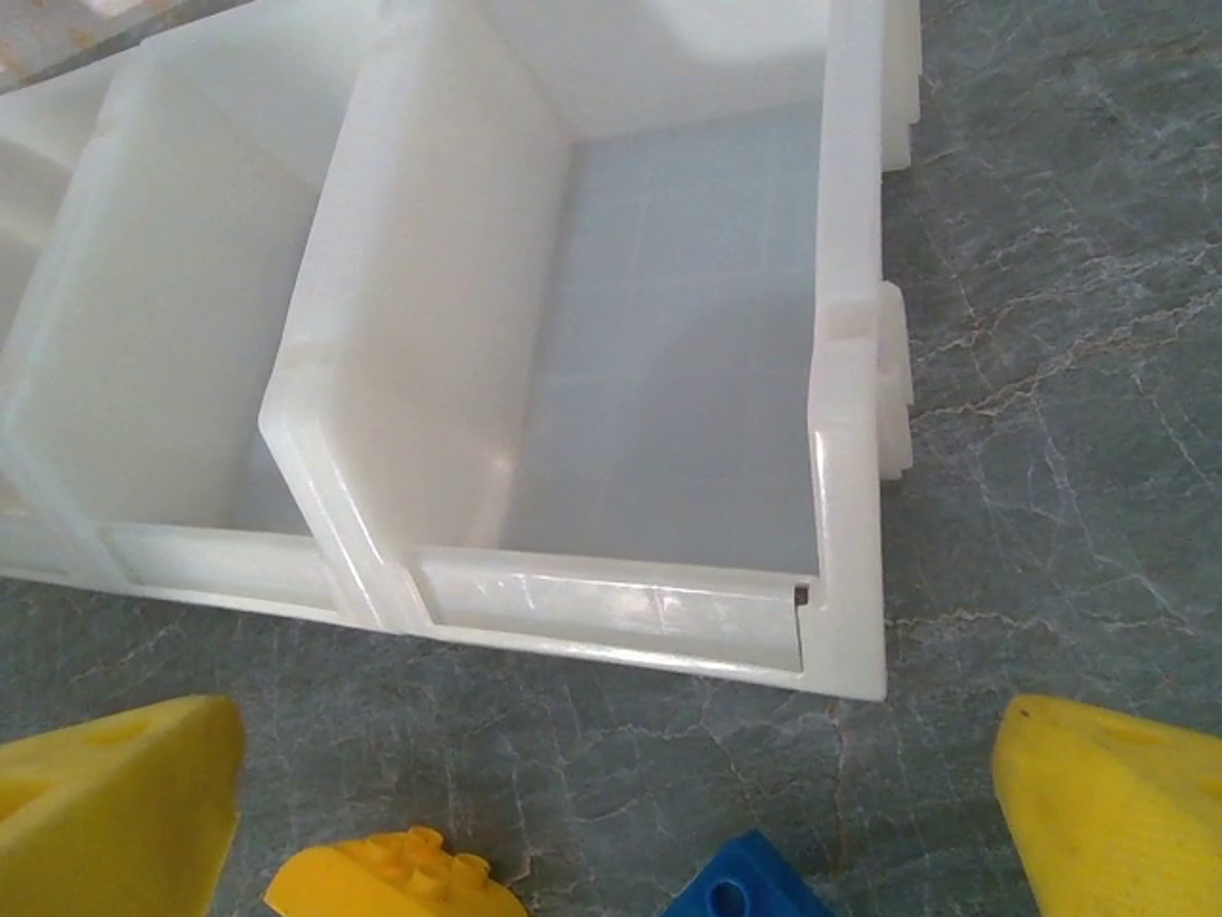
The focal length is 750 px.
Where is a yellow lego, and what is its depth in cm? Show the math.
Pixel: (392, 883)
Edge pixels: (277, 871), (489, 871)
Span in pixels = 489 - 277 = 212 px
Physical span: about 5.2 cm
Depth = focal length * physical span / span in pixels = 750 * 5.2 / 212 = 18.4 cm
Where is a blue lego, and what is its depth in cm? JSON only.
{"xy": [745, 889], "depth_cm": 14.7}
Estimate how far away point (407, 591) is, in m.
0.178
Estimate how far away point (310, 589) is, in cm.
19.8
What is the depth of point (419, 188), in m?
0.183
